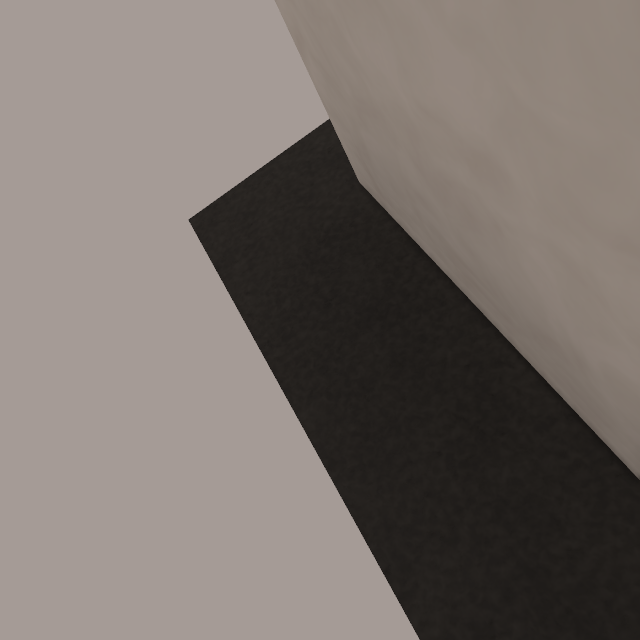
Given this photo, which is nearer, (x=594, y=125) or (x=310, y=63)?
(x=594, y=125)

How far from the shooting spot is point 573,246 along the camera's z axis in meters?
1.556

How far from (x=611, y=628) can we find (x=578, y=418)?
2.722 ft

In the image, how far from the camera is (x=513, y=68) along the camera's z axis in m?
1.266

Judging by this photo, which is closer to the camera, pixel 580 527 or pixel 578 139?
pixel 578 139

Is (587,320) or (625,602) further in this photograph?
(625,602)

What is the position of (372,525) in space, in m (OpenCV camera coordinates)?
(0.244, 0.956, 2.687)

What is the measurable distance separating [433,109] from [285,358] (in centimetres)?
183.3

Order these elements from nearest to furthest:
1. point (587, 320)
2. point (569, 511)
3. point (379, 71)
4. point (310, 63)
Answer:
point (587, 320), point (379, 71), point (569, 511), point (310, 63)

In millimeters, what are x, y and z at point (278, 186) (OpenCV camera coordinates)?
(-294, -944, 4087)

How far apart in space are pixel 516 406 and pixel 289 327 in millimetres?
1369

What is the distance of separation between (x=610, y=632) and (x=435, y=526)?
2.462 feet

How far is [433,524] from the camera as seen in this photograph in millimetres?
2589

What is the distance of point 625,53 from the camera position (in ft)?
3.076

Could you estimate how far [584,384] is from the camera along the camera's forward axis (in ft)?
7.316

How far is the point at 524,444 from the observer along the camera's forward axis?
2.611m

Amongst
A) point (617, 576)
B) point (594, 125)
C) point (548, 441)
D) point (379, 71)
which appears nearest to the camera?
point (594, 125)

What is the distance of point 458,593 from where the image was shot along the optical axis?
7.933ft

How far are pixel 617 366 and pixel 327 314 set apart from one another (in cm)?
180.9

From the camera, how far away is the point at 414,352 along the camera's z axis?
304.5cm

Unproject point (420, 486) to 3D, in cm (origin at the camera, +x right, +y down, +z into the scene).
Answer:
(46.8, 77.6, 269.3)

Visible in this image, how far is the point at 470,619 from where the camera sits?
2.356m

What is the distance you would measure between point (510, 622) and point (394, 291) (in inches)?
67.54
